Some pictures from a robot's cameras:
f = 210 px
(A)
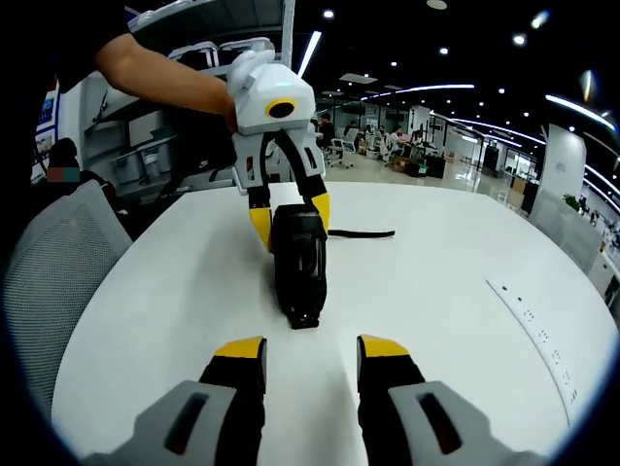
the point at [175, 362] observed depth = 12.3 centimeters
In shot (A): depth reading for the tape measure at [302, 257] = 16.3 centimeters
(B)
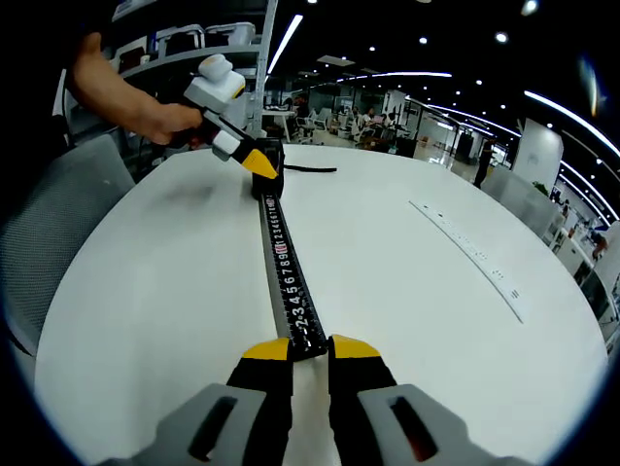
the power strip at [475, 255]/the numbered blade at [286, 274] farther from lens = The power strip
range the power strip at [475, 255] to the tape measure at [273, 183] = 32.9 centimeters
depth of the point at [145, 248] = 18.6 centimeters
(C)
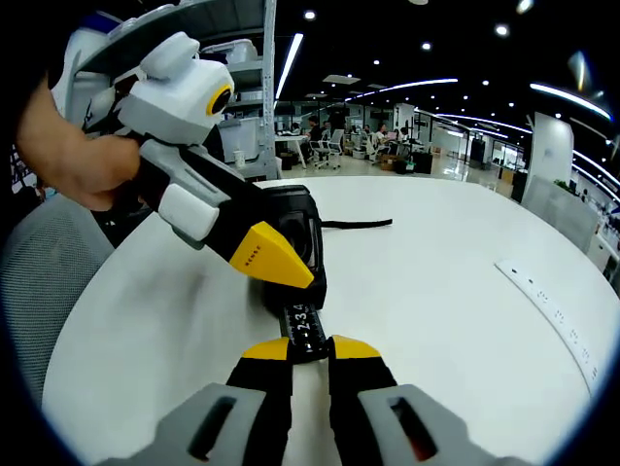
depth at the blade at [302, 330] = 12.1 centimeters
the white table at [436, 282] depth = 17.6 centimeters
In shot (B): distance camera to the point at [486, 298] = 17.1 centimeters
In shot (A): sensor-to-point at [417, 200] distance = 47.0 centimeters
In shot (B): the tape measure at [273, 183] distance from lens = 28.1 centimeters
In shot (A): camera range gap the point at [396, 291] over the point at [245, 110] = 5.5 centimeters
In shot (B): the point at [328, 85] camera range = 499.6 centimeters
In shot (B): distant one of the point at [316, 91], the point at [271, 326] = The point at [316, 91]
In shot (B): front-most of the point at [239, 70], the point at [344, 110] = The point at [239, 70]
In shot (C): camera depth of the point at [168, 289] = 17.1 centimeters
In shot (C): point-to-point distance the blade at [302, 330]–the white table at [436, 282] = 14.5 centimeters
